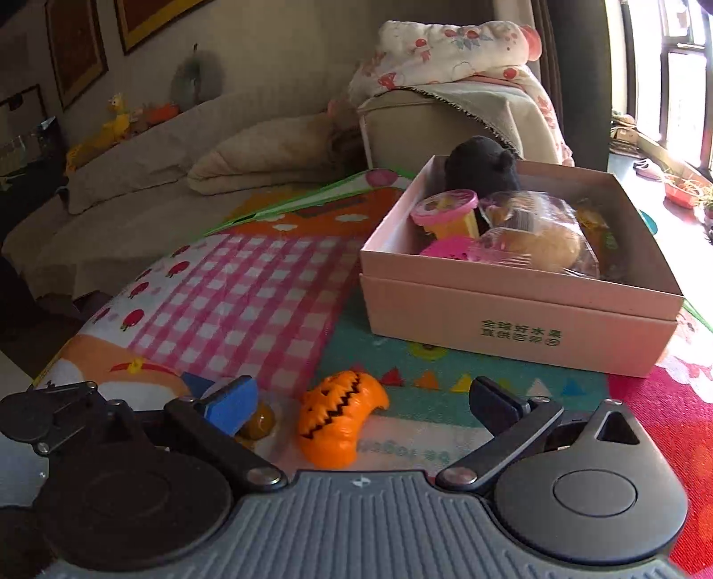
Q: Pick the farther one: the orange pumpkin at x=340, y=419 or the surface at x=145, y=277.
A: surface at x=145, y=277
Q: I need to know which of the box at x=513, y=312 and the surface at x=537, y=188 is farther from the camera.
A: surface at x=537, y=188
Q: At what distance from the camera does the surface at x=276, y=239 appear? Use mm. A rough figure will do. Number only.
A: 370
